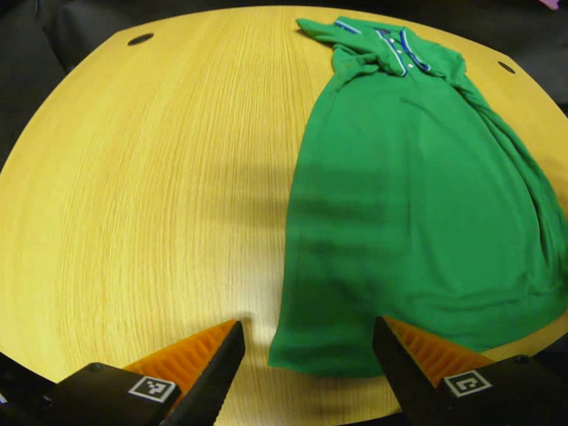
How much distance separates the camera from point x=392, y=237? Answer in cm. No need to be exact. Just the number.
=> 16
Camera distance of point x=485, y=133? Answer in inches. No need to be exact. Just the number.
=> 8
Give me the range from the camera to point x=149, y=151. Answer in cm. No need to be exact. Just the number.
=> 19
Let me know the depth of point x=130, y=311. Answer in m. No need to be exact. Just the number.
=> 0.15
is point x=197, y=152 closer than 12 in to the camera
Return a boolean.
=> True
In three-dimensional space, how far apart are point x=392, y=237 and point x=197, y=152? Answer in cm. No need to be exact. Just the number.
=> 18
